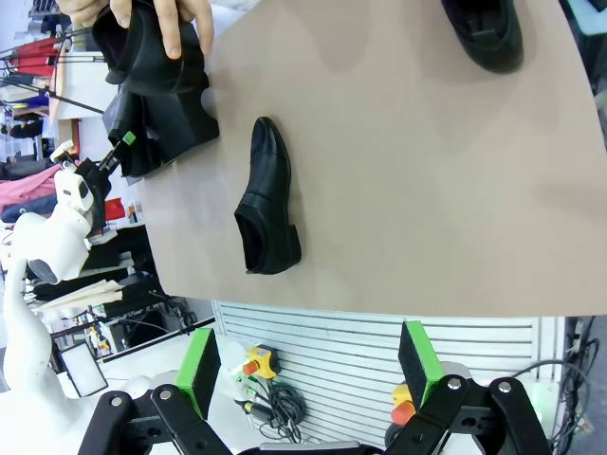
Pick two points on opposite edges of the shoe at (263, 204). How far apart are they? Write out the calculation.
Actual span: about 26.2 cm
Opposite edges: (254, 125), (272, 273)
Span in the image = sqrt((272 - 254)^2 + (273 - 125)^2) = 149 px
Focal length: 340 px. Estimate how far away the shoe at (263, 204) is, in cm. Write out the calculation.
Depth = focal length * actual span / span in the image = 340 * 26.2 / 149 = 59.8 cm
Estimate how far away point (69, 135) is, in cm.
555.1
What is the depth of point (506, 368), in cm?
51.4
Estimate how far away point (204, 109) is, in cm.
72.3
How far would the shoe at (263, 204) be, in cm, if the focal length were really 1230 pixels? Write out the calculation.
Depth = focal length * actual span / span in the image = 1230 * 26.2 / 149 = 216.3 cm
